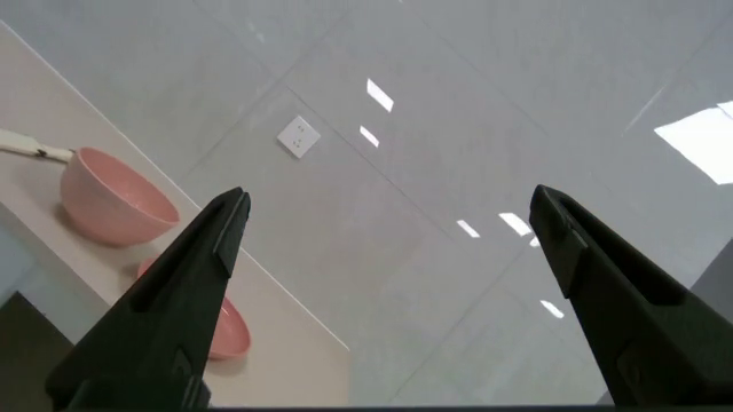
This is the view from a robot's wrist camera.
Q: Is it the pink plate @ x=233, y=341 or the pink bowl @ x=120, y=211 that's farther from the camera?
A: The pink plate
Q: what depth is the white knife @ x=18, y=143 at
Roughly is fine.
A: Roughly 50cm
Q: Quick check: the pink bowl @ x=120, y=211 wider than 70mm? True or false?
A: True
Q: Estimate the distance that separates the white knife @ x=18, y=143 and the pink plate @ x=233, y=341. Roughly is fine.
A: Roughly 39cm
